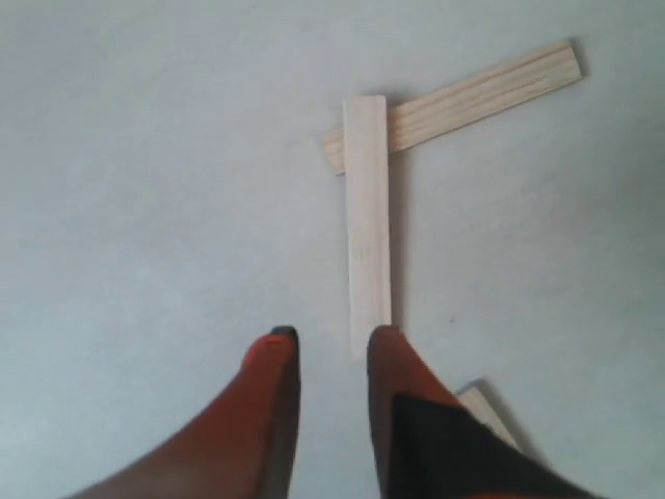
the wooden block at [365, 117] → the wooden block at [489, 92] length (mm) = 52
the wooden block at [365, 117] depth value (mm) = 202
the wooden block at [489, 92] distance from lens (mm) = 208
